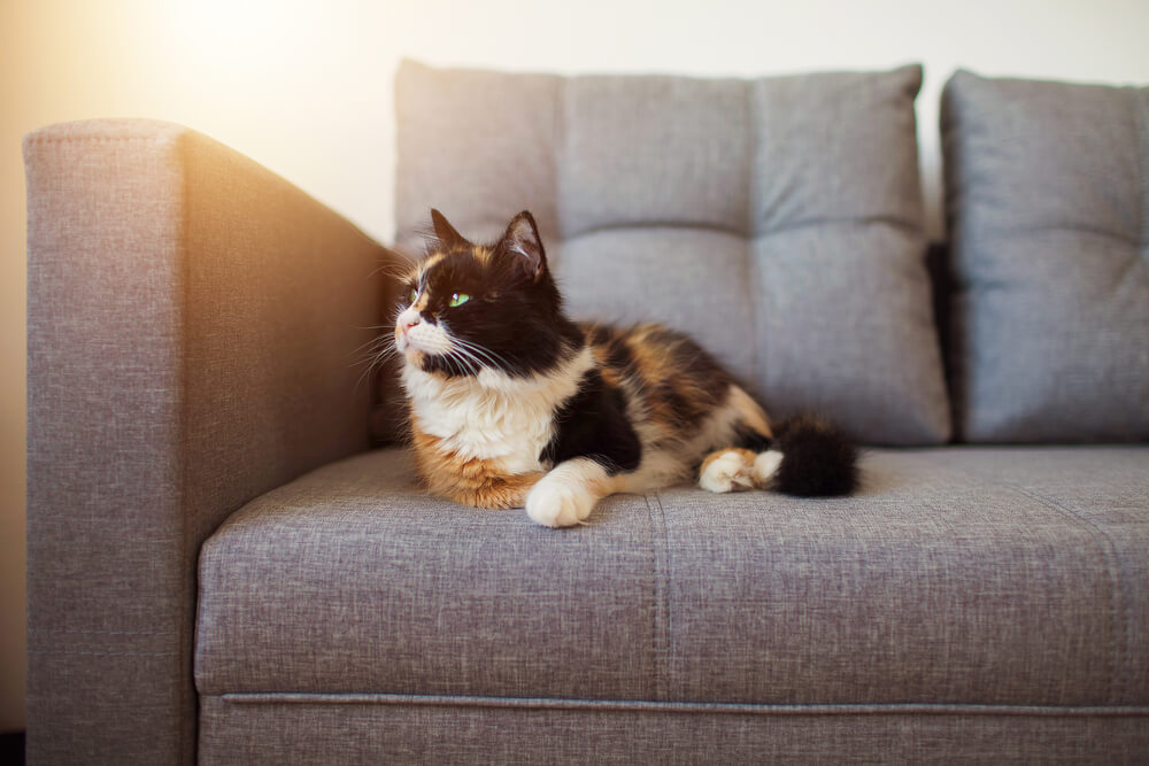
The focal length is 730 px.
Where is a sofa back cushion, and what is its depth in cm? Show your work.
Location: (709, 218)
Edge pixels: (396, 94), (930, 306)
Size in the image = sqrt((930 - 396)^2 + (306 - 94)^2) = 575 px
Real size: about 77.4 cm
Depth = focal length * real size / size in the image = 730 * 77.4 / 575 = 98.3 cm
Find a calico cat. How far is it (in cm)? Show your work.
Location: (573, 396)
Edge pixels: (394, 331), (853, 489)
Size in the image = sqrt((853 - 394)^2 + (489 - 331)^2) = 485 px
Real size: about 45.2 cm
Depth = focal length * real size / size in the image = 730 * 45.2 / 485 = 68.0 cm
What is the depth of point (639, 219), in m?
0.99
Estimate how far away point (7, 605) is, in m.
0.97
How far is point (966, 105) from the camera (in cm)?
101.1
